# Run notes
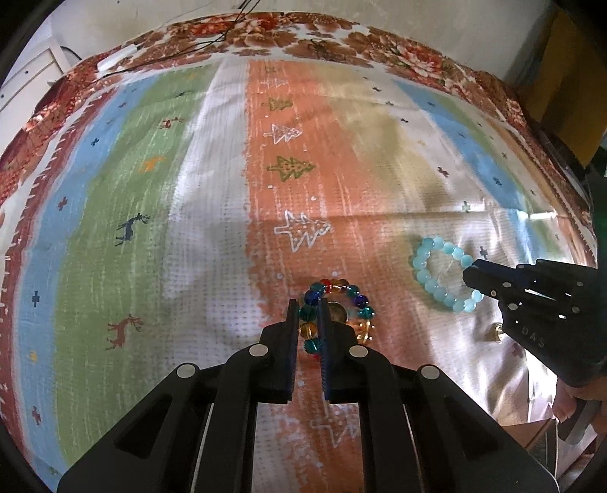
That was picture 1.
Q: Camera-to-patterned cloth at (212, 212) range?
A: roughly 0.172m
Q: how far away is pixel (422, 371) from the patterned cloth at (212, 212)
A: roughly 0.172m
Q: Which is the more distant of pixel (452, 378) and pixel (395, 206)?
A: pixel (395, 206)
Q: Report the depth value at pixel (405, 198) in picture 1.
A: roughly 0.211m
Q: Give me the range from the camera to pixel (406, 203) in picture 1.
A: roughly 0.208m
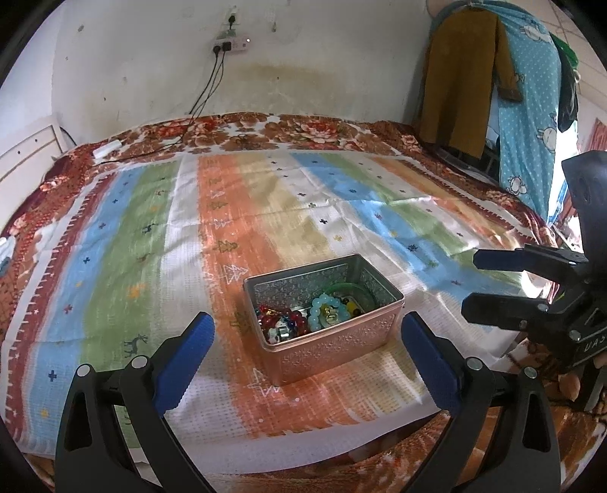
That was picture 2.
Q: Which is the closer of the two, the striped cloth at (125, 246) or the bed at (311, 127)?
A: the striped cloth
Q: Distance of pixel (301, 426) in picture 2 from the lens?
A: roughly 0.164m
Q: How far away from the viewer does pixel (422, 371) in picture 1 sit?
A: roughly 0.064m
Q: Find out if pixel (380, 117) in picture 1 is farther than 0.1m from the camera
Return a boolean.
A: true
